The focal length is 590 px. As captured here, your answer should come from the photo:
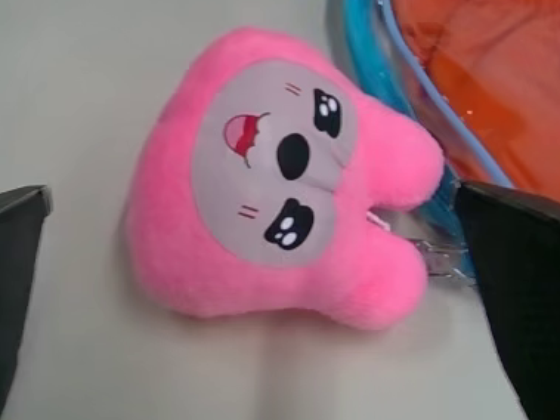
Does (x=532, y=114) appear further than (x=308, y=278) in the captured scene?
Yes

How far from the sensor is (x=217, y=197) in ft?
0.507

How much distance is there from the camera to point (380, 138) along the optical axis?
185 mm

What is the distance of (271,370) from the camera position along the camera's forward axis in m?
0.186

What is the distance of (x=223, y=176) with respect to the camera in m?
0.155

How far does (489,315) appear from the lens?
95 mm

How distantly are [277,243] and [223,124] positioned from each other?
0.116 ft

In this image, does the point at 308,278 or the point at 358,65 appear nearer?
the point at 308,278

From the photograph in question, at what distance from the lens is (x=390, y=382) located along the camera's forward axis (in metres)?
0.188

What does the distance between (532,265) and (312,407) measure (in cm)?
11.4

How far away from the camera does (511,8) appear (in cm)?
27.6

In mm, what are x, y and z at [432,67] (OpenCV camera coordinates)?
(63, -60, 246)

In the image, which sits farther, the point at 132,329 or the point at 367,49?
the point at 367,49

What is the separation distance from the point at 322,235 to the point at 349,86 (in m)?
0.054

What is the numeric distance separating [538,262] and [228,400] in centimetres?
12.2

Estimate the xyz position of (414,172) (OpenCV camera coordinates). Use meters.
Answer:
(0.043, -0.012, 0.190)

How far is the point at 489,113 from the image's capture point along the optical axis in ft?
0.765

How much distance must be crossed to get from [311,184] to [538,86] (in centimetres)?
13.9

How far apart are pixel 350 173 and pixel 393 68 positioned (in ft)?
0.284

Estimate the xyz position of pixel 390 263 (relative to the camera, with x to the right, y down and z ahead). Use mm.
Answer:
(32, 16, 177)

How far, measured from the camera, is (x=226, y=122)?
6.26 inches
